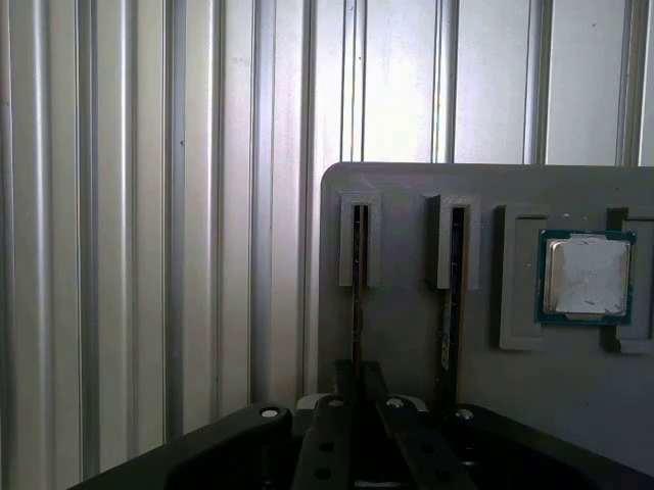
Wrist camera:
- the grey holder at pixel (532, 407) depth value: 6.7 in.
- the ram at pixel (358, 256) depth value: 6.2 in.
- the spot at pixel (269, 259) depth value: 7.0 in.
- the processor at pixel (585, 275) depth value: 6.1 in.
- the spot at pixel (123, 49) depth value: 7.0 in.
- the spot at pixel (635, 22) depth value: 6.6 in.
